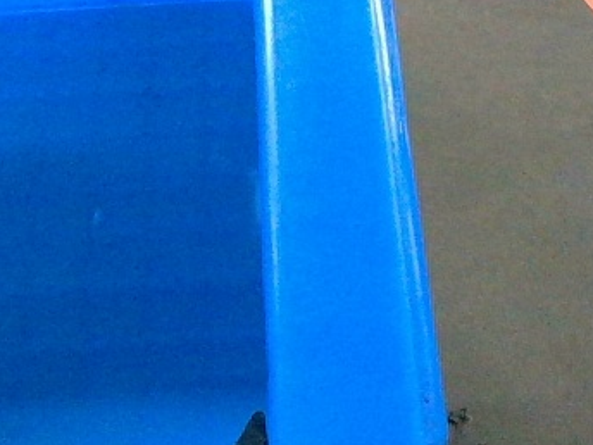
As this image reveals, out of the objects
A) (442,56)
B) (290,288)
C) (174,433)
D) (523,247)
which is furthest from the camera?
(442,56)

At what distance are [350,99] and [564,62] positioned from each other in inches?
29.94

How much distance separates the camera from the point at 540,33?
0.827m

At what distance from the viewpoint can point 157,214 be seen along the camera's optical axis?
9.98 inches

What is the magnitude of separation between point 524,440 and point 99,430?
25.4 centimetres

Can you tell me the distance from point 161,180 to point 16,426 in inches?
3.95

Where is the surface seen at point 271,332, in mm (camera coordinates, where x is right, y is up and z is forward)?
(-3, -11, 70)

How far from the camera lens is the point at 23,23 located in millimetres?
284

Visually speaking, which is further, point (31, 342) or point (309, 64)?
point (31, 342)

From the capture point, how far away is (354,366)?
0.069 m

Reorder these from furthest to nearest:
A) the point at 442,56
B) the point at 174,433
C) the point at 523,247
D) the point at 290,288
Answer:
the point at 442,56
the point at 523,247
the point at 174,433
the point at 290,288

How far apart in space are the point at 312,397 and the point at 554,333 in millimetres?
411

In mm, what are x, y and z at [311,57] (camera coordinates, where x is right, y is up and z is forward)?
(2, 20, 85)

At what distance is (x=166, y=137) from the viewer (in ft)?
0.871

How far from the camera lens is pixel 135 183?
0.258m

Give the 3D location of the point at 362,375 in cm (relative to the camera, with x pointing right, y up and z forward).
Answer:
(0.7, -1.5, 6.9)

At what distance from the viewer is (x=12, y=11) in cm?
28.5

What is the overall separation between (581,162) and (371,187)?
583 millimetres

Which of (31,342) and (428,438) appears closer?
(428,438)

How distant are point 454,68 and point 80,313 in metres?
0.613

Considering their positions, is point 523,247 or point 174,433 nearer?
point 174,433

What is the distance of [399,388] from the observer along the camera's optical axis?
6.9 centimetres

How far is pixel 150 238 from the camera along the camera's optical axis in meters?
0.249
